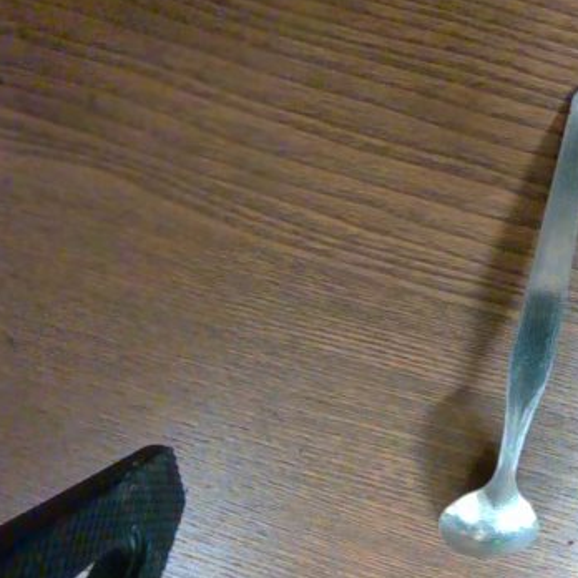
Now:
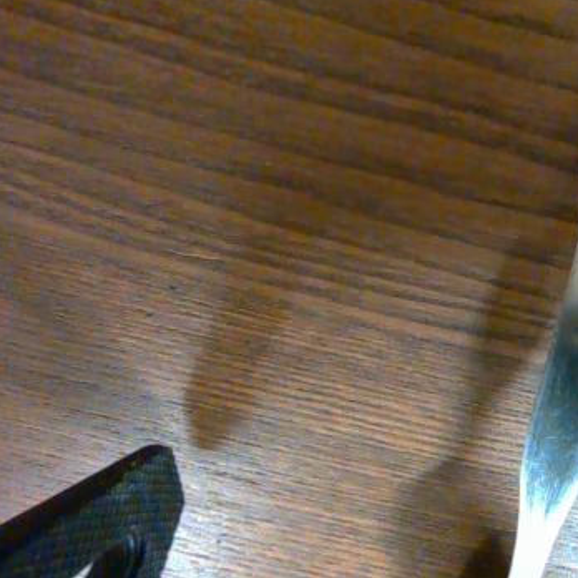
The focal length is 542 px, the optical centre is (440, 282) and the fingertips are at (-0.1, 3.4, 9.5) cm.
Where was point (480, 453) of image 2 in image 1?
[482, 382]
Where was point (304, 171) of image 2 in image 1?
[382, 197]
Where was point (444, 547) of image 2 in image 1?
[455, 455]
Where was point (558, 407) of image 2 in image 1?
[528, 338]
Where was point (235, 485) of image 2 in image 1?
[315, 406]
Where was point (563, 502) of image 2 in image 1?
[532, 403]
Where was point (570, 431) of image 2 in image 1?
[536, 352]
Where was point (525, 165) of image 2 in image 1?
[509, 195]
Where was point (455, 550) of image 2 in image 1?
[463, 458]
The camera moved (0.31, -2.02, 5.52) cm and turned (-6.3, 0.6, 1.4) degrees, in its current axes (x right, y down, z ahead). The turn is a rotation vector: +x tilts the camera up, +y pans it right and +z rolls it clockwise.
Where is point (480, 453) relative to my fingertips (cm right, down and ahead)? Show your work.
Same point in image 1: (482, 382)
Lens distortion: small
With the camera's turn undone = (482, 382) rotated by (6.3, -0.6, -1.4) degrees = (477, 320)
Parallax in y = 320 − 453 = -133 px
Pixels from centre = 320 − 282 = 38 px
Depth = (focal length × move down − pixels from centre × move ahead) / parallax = (542 × (-2.02) − 38 × 5.52) / (-133) = (-1094.84 − 209.76) / (-133) = -1304.6 / (-133) = 9.8 cm
Right of the camera = (x − centre x) × depth / focal length = (480 − 440) × 9.8 / 542 = 0.7 cm
Down from the camera = (y − centre y) × depth / focal length = (453 − 282) × 9.8 / 542 = 3.1 cm
Offset = (right, down, depth) − fingertips = (0.7, 3.1, 9.8) − (-0.1, 3.4, 9.5) = (0.8, -0.3, 0.3) cm
Between the fingers? yes
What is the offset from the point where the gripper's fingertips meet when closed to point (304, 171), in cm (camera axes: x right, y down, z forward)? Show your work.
Same point in image 1: (382, 197)
Lens distortion: small
With the camera's turn undone = (382, 197) rotated by (6.3, -0.6, -1.4) degrees = (372, 136)
Parallax in x = 372 − 304 = 68 px
Pixels from centre = 372 − 440 = -68 px
Depth = (focal length × move right − pixels from centre × move ahead) / parallax = (542 × 0.31 − (-68) × 5.52) / 68 = (168.02 − (-375.36)) / 68 = 543.38 / 68 = 8.0 cm
Right of the camera = (x − centre x) × depth / focal length = (304 − 440) × 8.0 / 542 = -2.0 cm
Down from the camera = (y − centre y) × depth / focal length = (171 − 282) × 8.0 / 542 = -1.6 cm
Offset = (right, down, depth) − fingertips = (-2.0, -1.6, 8.0) − (-0.1, 3.4, 9.5) = (-1.9, -5.0, -1.5) cm
Between the fingers? no
